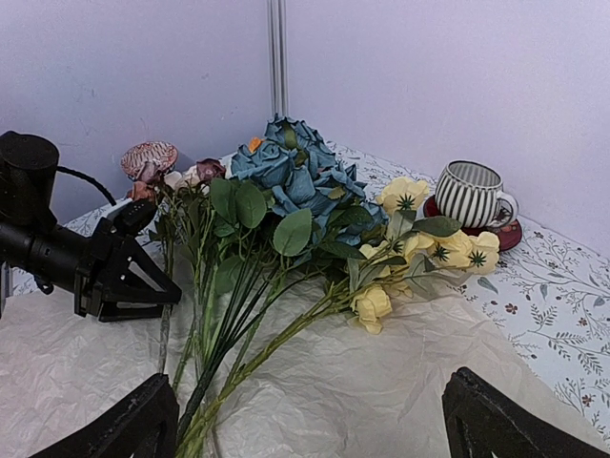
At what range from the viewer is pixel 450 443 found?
0.09m

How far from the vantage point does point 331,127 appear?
2.362 ft

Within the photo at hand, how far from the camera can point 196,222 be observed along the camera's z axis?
372mm

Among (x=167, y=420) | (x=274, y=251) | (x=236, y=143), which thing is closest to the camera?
(x=167, y=420)

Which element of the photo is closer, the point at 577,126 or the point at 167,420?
the point at 167,420

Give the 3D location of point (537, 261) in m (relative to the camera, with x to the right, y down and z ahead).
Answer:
(0.327, 0.049, 0.379)

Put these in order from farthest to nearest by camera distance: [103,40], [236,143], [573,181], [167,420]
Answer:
[236,143] → [103,40] → [573,181] → [167,420]

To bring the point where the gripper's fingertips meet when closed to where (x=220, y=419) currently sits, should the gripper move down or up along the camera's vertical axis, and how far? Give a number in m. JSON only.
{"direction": "down", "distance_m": 0.104}

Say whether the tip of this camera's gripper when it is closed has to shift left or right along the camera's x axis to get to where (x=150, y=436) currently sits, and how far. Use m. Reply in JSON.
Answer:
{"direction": "left", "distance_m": 0.049}

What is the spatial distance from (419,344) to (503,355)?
0.296 feet

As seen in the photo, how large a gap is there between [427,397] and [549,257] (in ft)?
1.02

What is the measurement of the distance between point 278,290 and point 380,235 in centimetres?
13.1

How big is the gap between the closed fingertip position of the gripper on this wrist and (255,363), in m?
0.18

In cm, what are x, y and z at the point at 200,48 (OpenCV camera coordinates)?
(-22.4, -37.9, 59.1)

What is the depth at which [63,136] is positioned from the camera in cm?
47.1

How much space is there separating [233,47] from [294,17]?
0.16 metres

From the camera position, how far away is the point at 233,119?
2.396 ft

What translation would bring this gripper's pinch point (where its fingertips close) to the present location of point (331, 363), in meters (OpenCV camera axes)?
(0.021, 0.071, 0.185)

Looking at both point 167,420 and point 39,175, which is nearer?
point 167,420

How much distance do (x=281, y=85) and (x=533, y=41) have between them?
0.58m

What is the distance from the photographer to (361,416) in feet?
0.75

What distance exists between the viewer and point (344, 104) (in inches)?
26.15

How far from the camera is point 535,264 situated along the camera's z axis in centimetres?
37.6

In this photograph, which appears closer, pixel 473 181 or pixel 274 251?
pixel 274 251

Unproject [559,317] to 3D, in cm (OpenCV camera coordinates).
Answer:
(30.3, 10.8, 29.8)

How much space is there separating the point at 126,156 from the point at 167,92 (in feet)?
0.51

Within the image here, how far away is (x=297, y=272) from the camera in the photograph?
34.8 cm
